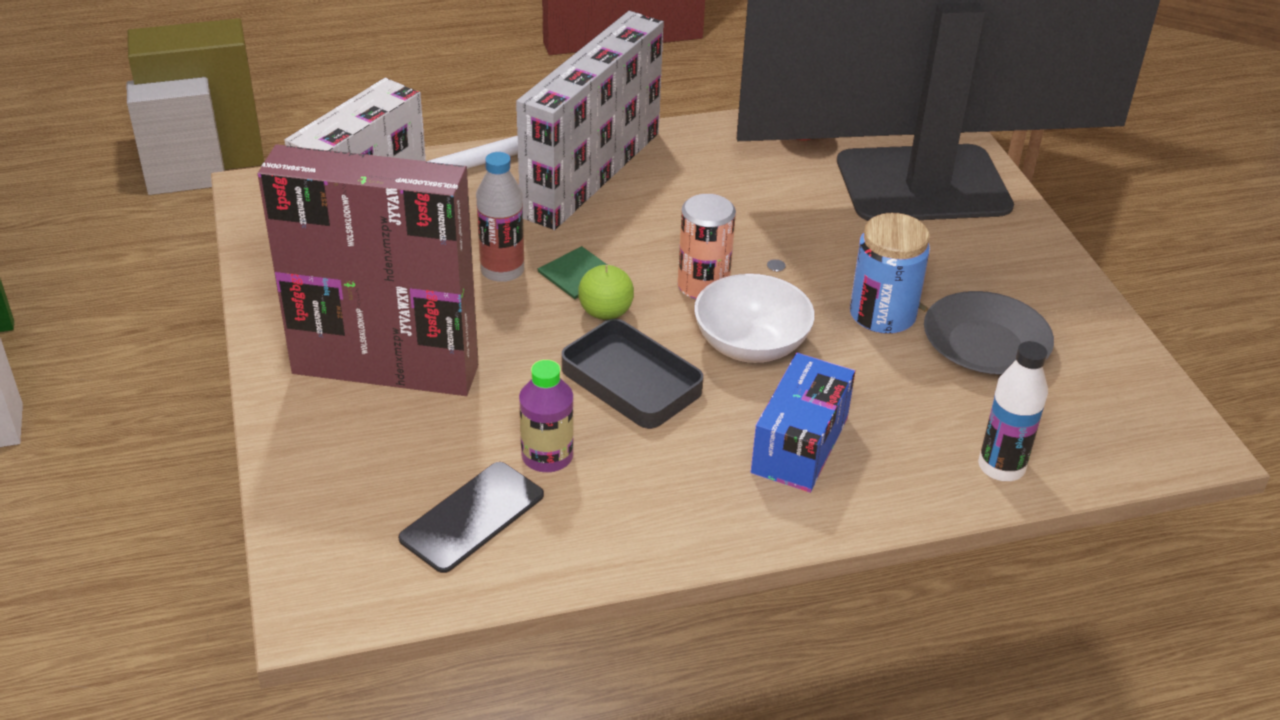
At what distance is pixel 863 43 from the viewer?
188.9 centimetres

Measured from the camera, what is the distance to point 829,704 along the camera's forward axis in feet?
8.11

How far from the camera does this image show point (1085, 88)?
77.71 inches

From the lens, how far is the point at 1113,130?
385.7cm

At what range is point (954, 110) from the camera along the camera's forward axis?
1941 millimetres

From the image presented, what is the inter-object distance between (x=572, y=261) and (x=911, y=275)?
434mm

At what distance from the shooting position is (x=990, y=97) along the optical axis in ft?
6.45

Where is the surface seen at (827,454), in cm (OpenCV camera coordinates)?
(20.7, 10.4, 163.0)

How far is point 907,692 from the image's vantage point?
2.49m

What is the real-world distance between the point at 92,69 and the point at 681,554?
301.5cm

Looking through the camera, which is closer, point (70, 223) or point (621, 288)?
point (621, 288)

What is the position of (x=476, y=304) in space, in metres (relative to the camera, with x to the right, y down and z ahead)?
(-0.203, -0.069, 1.828)

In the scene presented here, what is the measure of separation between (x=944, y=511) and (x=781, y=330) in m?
0.33

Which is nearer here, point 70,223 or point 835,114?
point 835,114

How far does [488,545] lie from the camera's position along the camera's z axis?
153.1 centimetres

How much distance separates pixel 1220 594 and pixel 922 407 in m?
1.26

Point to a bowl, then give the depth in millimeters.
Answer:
(754, 317), 1813 millimeters

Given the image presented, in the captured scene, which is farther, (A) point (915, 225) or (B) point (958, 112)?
(B) point (958, 112)

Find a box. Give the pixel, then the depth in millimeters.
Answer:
[802, 422], 1576 millimeters
